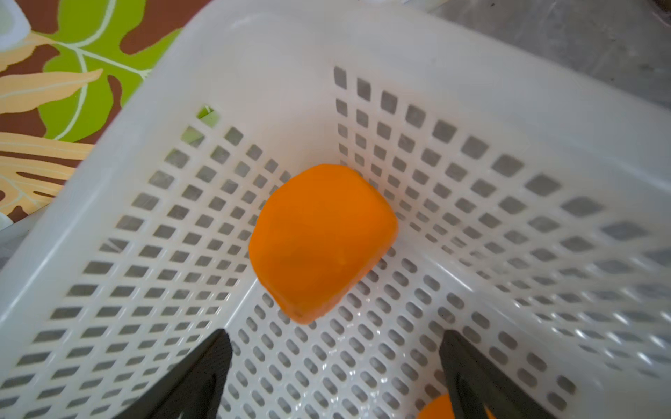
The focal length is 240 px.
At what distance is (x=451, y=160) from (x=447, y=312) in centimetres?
9.3

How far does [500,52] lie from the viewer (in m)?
0.065

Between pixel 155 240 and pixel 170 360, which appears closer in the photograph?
pixel 155 240

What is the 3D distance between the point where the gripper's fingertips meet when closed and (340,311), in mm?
60

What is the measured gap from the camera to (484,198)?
9.3cm

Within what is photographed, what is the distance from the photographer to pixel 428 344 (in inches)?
5.50

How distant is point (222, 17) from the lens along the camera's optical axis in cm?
8.7

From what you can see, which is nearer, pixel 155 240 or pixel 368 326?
pixel 155 240

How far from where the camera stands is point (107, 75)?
0.586 feet

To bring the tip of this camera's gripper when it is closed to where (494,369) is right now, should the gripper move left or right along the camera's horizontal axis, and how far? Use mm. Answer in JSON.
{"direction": "right", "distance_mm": 49}

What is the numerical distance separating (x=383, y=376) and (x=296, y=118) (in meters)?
0.147

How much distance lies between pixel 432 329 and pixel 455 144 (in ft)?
0.349

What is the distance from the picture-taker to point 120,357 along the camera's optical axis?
0.115 metres

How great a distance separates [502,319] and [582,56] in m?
0.171

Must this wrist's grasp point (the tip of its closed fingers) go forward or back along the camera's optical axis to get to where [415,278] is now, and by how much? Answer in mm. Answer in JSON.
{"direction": "forward", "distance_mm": 53}

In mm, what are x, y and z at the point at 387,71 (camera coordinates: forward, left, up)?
(82, -19, 45)

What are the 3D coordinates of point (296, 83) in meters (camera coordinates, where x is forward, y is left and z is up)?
(0.105, 0.017, 0.052)

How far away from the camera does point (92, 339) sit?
103 millimetres

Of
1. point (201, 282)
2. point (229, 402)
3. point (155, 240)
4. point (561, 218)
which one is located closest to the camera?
point (561, 218)

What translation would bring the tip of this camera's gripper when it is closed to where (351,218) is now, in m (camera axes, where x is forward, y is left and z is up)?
(0.002, -0.007, 0.047)

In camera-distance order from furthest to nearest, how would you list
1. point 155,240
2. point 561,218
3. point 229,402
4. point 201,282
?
point 229,402, point 201,282, point 155,240, point 561,218

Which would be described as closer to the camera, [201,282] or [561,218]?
[561,218]

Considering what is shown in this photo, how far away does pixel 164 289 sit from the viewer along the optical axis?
117mm

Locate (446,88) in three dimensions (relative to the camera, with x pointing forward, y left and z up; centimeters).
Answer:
(7.4, -3.6, 3.6)

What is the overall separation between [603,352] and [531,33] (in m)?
0.191

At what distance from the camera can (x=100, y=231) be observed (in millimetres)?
89

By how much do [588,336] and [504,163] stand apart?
10.3 cm
